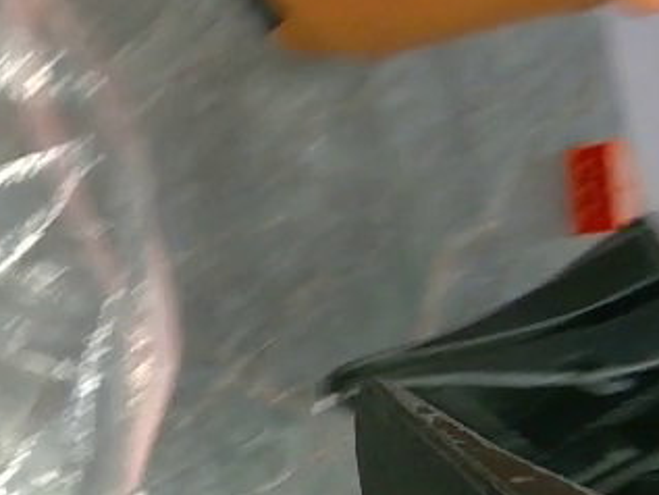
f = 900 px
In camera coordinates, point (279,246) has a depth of 45 cm.
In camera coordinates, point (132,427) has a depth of 37 cm.
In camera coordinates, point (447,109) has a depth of 58 cm.
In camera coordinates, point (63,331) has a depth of 34 cm.
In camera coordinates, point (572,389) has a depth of 33 cm.
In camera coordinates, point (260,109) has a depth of 45 cm.
